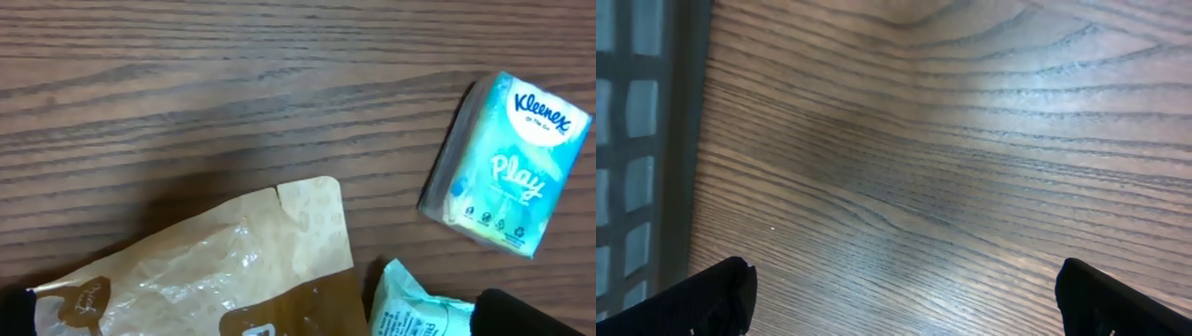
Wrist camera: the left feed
Q1. Between the surface at x=529, y=168 and the teal Kleenex tissue pack at x=506, y=165, how far is it? Roughly is fine. Spell it out.
A1. one centimetre

Q2. Less than 10 centimetres from the camera: is that where the surface at x=90, y=80 is? Reply YES or NO.
A2. NO

Q3. Depth of the teal Kleenex tissue pack at x=506, y=165 from the viewer? Roughly is fine. Spell it out.
A3. twenty centimetres

Q4. distance camera the surface at x=503, y=26
Roughly is fine. Spell it out.
A4. twenty-three centimetres

Q5. So which is further, the surface at x=520, y=272 or the surface at x=529, y=168?
A5. the surface at x=520, y=272

Q6. Pick the nearer of the surface at x=110, y=304 and the surface at x=373, y=257.
A6. the surface at x=110, y=304

Q7. How far away from the viewer does the surface at x=376, y=9 sit? Roughly is fine. Spell it out.
A7. twenty-two centimetres

Q8. what is distance between the surface at x=90, y=80 and the surface at x=503, y=26
Roughly is fine. Spell it out.
A8. twenty-one centimetres

